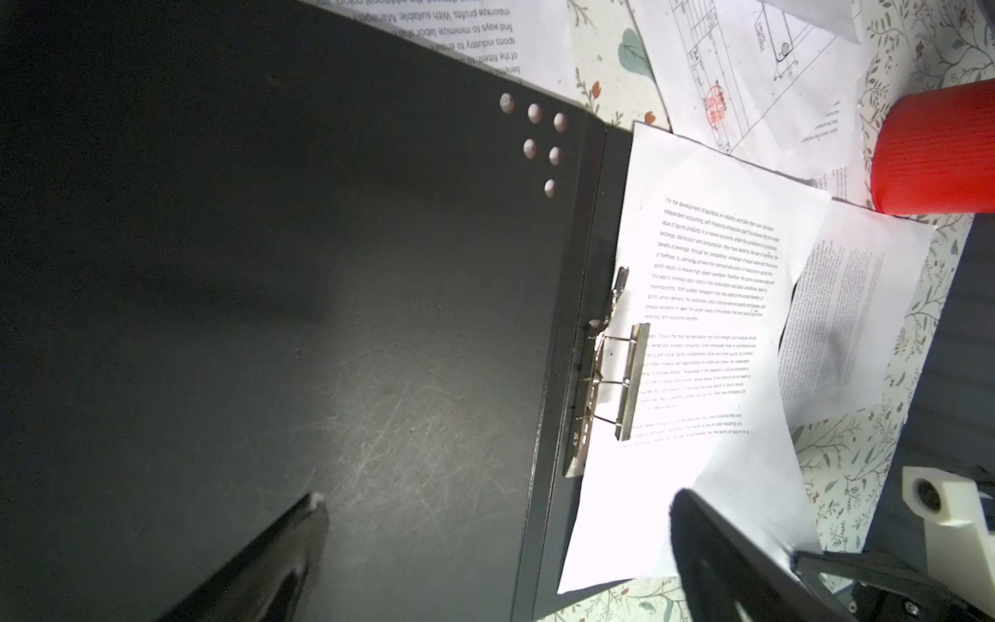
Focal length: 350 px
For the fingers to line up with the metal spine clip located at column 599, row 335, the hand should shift 64 millimetres to the right.
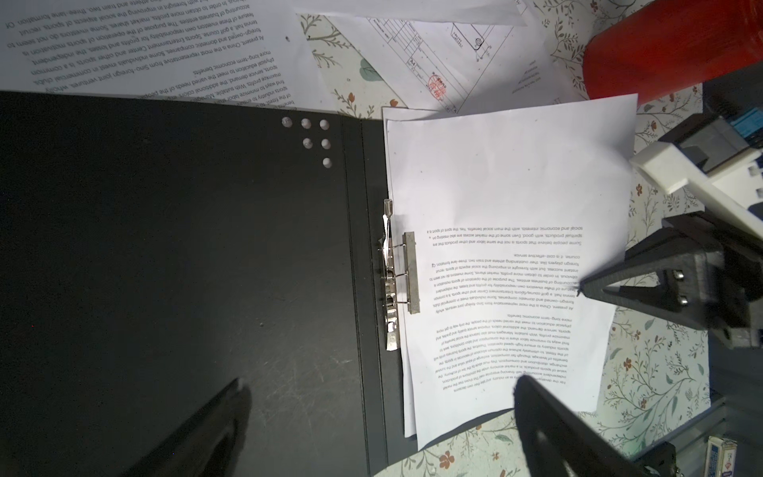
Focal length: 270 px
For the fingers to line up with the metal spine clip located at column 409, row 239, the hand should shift 27 millimetres to the right.
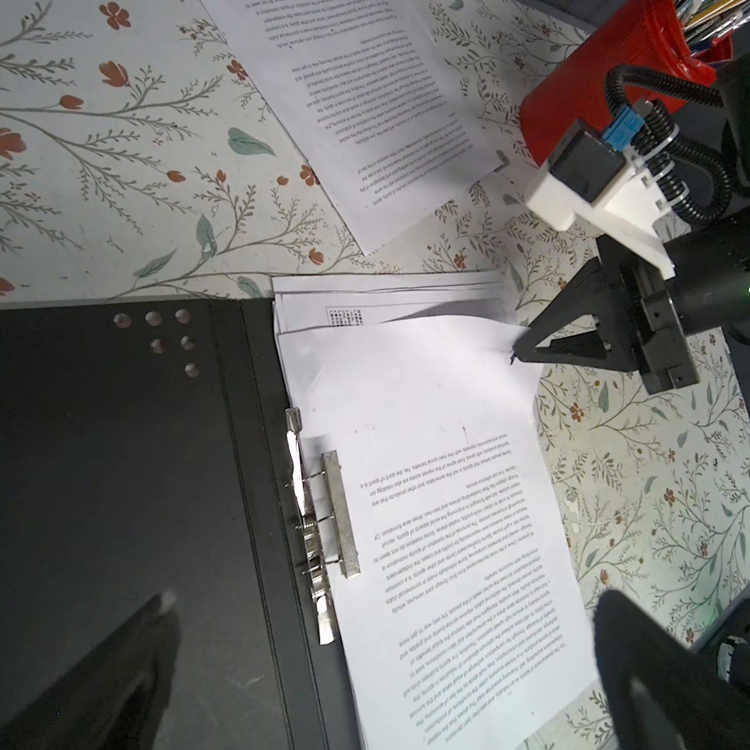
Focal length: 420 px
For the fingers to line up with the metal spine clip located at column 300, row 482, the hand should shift 50 millimetres to the left.
